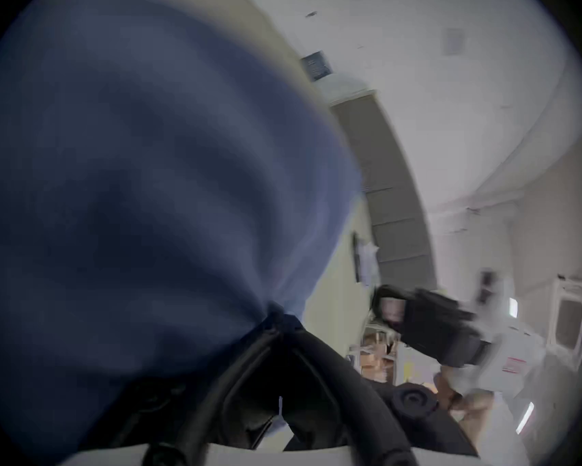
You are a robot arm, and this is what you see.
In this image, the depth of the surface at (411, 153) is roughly 5.6 ft.
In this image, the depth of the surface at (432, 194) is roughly 9.7 ft.
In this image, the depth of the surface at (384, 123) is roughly 2.8 ft.
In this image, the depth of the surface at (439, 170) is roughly 6.7 ft.
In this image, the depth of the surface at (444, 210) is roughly 13.1 ft.
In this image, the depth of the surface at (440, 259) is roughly 14.2 ft.
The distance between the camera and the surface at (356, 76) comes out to 2.8 ft.
